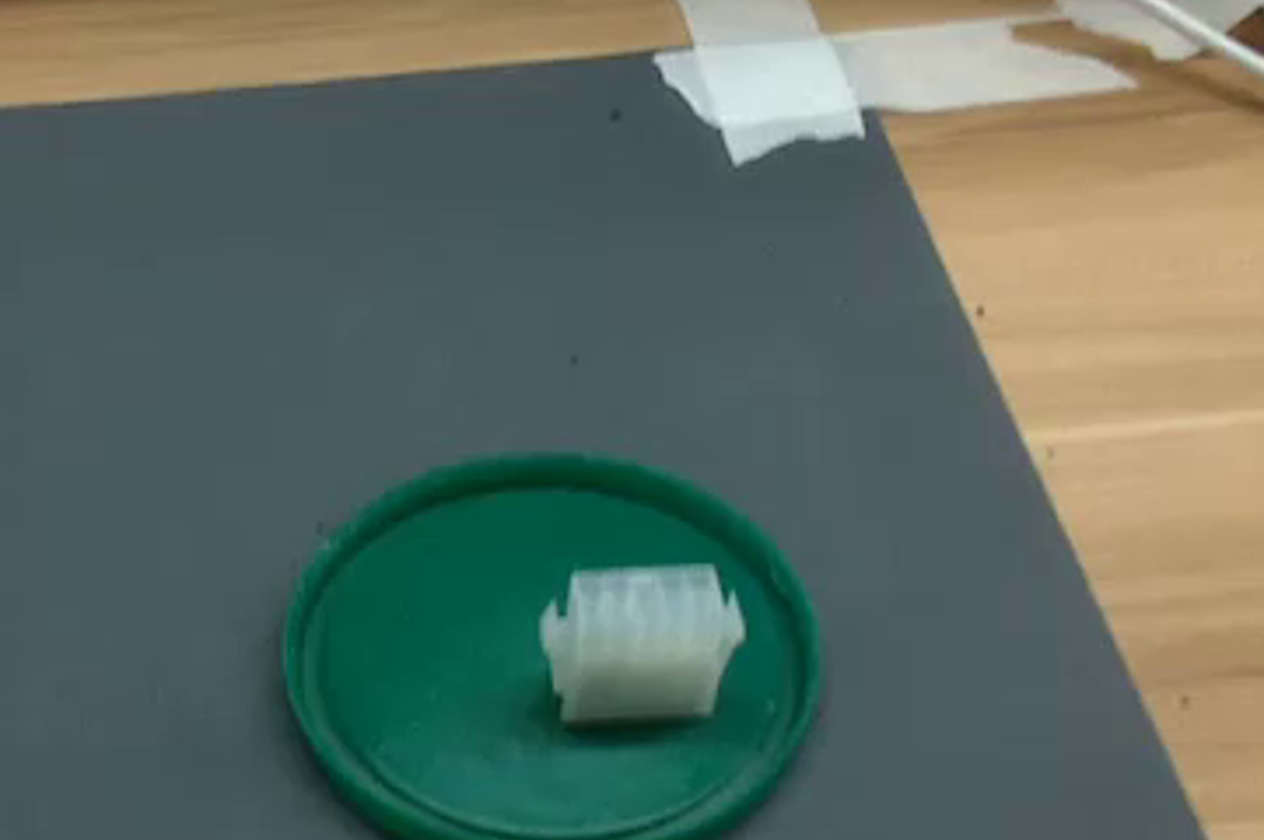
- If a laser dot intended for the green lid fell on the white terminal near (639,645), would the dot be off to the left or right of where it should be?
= right
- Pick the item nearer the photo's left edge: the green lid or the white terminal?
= the green lid
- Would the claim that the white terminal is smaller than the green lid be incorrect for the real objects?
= no
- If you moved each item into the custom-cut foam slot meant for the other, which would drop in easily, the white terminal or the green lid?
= the white terminal
